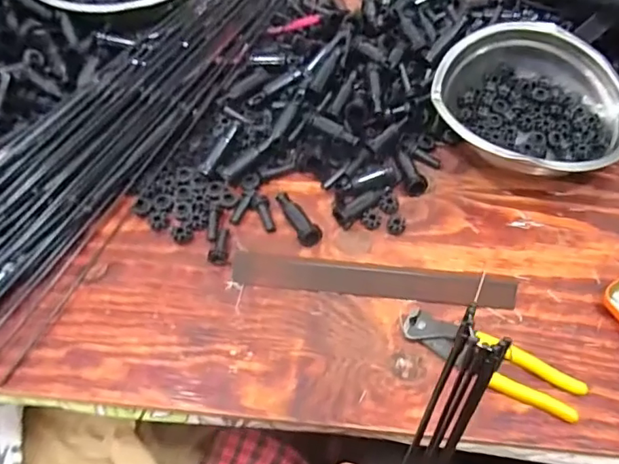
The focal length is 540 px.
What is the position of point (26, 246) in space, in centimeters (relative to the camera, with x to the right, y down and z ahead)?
(-25.1, 1.5, 55.9)

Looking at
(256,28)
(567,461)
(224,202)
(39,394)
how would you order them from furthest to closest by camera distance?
(256,28)
(224,202)
(39,394)
(567,461)

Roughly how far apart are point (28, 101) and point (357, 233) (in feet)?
1.284

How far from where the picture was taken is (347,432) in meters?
0.457

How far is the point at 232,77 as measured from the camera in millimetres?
655

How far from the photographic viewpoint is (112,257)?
56.5 centimetres

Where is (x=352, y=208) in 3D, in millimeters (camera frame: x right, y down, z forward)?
(47, -23, 547)

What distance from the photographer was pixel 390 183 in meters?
0.566

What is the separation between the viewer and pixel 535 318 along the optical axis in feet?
1.550

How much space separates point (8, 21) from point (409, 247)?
537 mm

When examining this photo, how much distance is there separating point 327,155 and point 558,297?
0.930 feet

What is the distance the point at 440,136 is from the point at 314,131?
0.142 meters

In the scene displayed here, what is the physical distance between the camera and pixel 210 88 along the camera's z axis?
645 millimetres

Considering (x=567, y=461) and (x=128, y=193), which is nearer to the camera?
(x=567, y=461)

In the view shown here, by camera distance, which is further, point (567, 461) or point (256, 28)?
point (256, 28)

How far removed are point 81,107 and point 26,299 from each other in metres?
0.199

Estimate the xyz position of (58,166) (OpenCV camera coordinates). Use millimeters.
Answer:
(-233, -61, 586)

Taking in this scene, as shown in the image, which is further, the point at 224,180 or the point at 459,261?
the point at 224,180

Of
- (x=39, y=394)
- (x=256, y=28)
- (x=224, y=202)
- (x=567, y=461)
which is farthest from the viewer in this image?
(x=256, y=28)

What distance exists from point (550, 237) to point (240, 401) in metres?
0.339

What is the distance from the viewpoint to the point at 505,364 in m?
0.450

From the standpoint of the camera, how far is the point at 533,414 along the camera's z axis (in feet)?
1.418

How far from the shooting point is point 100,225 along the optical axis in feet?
1.891
